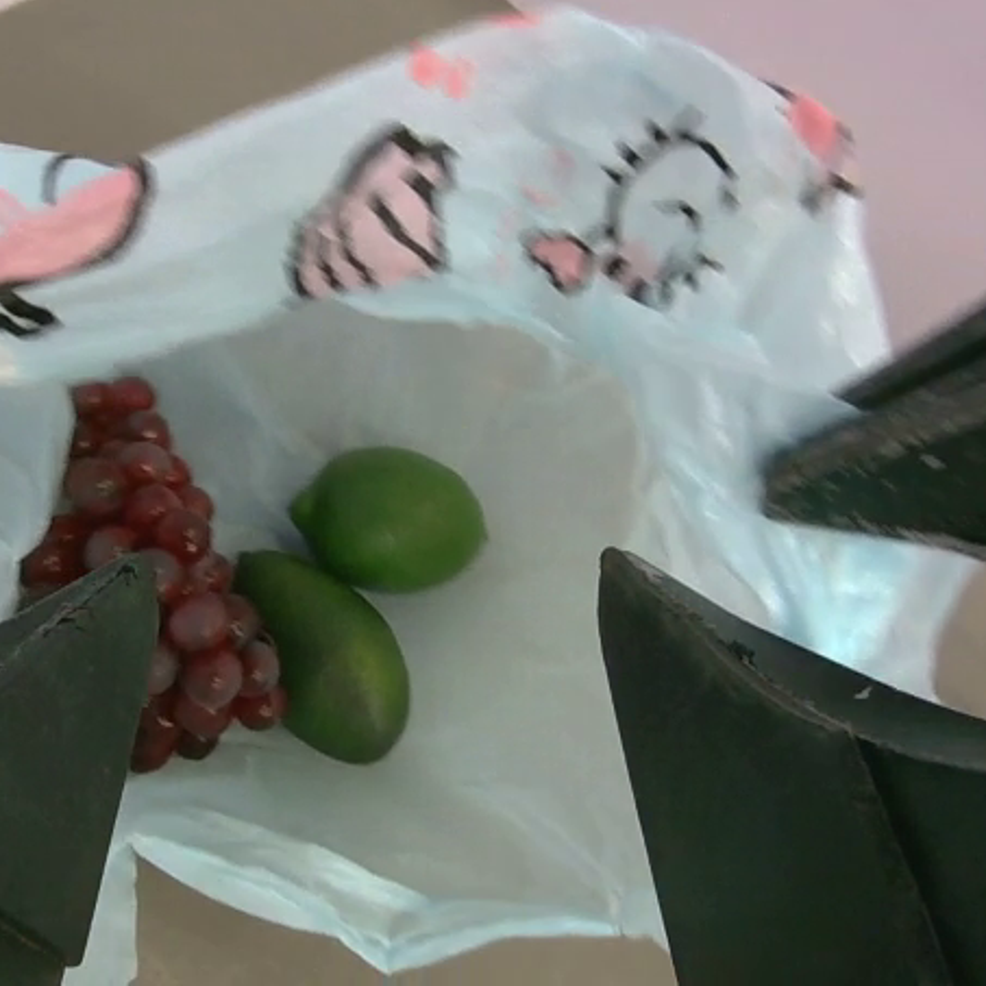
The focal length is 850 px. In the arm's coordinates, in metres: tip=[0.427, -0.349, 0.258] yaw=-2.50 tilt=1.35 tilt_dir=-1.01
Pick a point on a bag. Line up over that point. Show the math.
Bag: pixel (543, 251)
Spot straight below the gripper: (210, 725)
Gap right in the picture ≈ 0.035 m
Gap up in the picture ≈ 0.075 m
Picture right, in the arm's axes = (cos(yaw), sin(yaw)) = (cos(-2.50), sin(-2.50)) = (-0.801, -0.598)
Picture up, in the arm's axes = (-sin(yaw), cos(yaw)) = (0.598, -0.801)
Move = gap right × picture right + gap up × picture up = 0.035 × (-0.801, -0.598) + 0.075 × (0.598, -0.801) = (0.017, -0.081) m
New position = tip + move = (0.427, -0.349) + (0.017, -0.081) = (0.444, -0.430) m
Distance to move = √(0.017² + (-0.081)²) = 0.083 m
Lined up already (within 0.02 m)? 0.083 ≥ 0.02, so no
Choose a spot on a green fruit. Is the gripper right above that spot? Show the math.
Green fruit: pixel (344, 675)
Spot straight below the gripper: (210, 725)
Gap right in the picture ≈ 0.050 m
Gap up in the picture ≈ 0.023 m
Picture right, in the arm's axes = (cos(yaw), sin(yaw)) = (cos(-2.50), sin(-2.50)) = (-0.801, -0.598)
Picture up, in the arm's axes = (-sin(yaw), cos(yaw)) = (0.598, -0.801)
Move = gap right × picture right + gap up × picture up = 0.050 × (-0.801, -0.598) + 0.023 × (0.598, -0.801) = (-0.026, -0.048) m
New position = tip + move = (0.427, -0.349) + (-0.026, -0.048) = (0.401, -0.397) m
Distance to move = √((-0.026)² + (-0.048)²) = 0.055 m
Lined up (within 0.02 m)? 0.055 ≥ 0.02, so no
